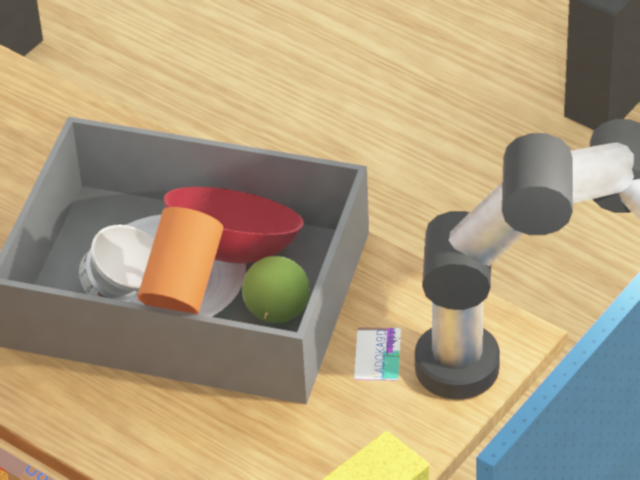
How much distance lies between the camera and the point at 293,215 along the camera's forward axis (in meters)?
3.18

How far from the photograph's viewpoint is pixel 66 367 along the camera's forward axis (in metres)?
3.09

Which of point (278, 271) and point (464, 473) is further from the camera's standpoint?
point (464, 473)

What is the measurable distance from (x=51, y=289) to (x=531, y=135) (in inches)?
24.51

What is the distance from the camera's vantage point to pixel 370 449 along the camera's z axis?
2934 millimetres

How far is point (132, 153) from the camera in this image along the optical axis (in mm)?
3237

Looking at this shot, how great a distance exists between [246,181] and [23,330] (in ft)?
1.17

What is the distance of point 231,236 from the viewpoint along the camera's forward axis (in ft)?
10.04

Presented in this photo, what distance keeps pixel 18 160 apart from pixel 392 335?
0.60 meters

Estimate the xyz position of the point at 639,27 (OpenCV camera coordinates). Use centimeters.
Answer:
(54.5, -36.2, 425.7)

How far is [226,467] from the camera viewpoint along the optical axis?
9.754 feet

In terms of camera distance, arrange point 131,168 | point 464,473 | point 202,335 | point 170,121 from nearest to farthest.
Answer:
point 202,335 → point 131,168 → point 464,473 → point 170,121

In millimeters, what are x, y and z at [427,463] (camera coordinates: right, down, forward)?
(125, 261, 2916)

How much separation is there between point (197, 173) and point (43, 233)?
21.4 centimetres

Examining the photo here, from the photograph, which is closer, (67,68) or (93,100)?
(93,100)

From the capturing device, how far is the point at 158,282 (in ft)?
9.68

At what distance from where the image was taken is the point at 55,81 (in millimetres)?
3458
